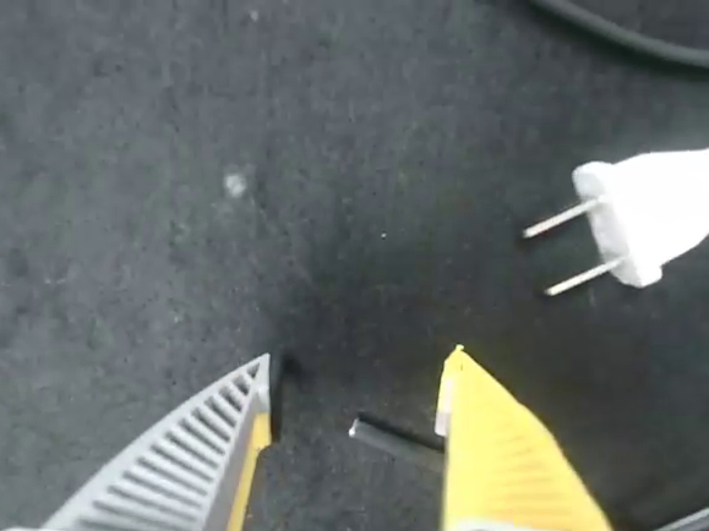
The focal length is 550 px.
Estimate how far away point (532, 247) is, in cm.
11.4
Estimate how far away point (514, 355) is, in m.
0.121
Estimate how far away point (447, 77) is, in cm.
10.5
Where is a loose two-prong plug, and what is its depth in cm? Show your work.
Location: (642, 225)
Endpoints: (614, 163), (623, 283)
Size in the image = sqrt((623 - 614)**2 + (283 - 163)**2) = 120 px
Physical size ~ 2.3 cm
Depth = focal length * physical size / size in the image = 550 * 2.3 / 120 = 10.5 cm
